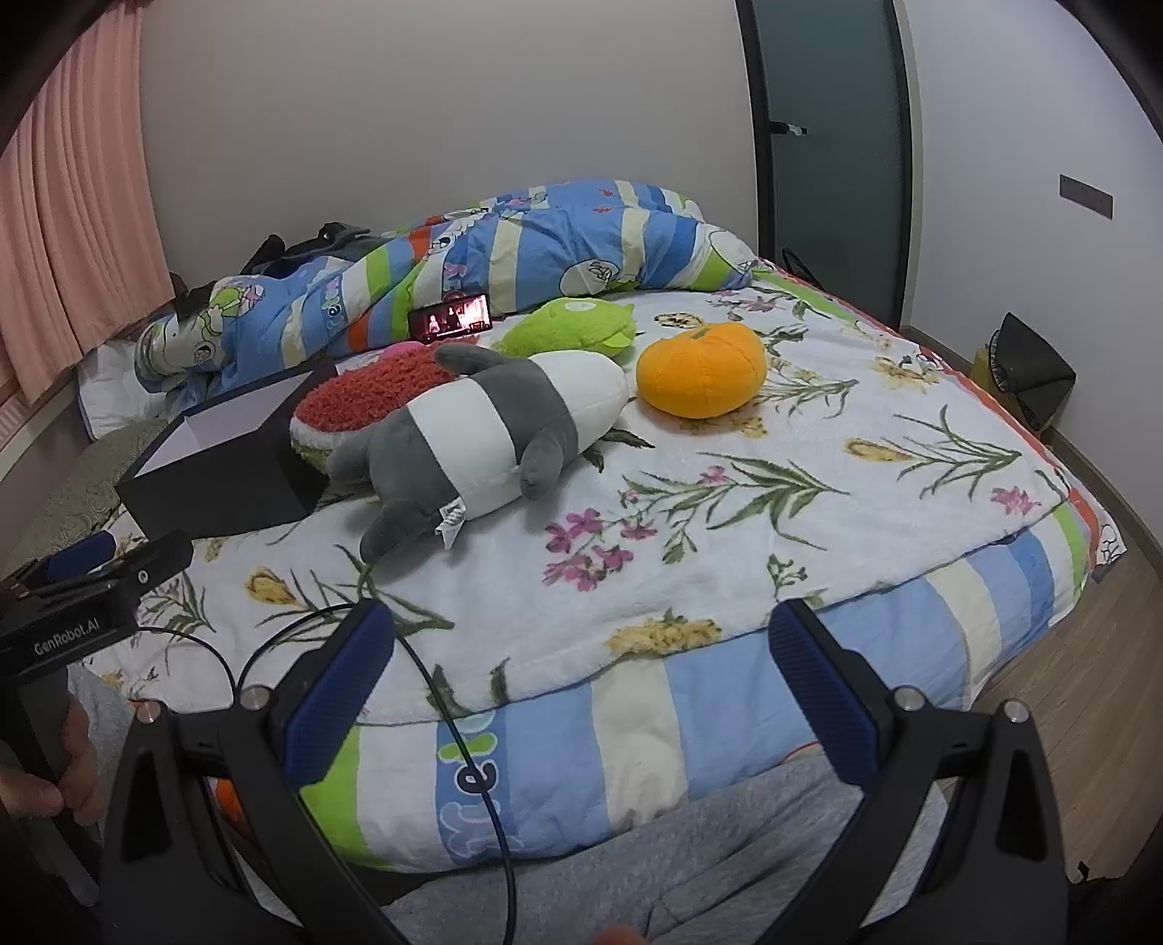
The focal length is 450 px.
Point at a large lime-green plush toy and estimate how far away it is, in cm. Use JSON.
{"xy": [600, 326], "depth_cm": 52.9}
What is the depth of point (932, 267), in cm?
140.9
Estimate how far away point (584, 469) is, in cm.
41.2
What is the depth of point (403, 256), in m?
0.78
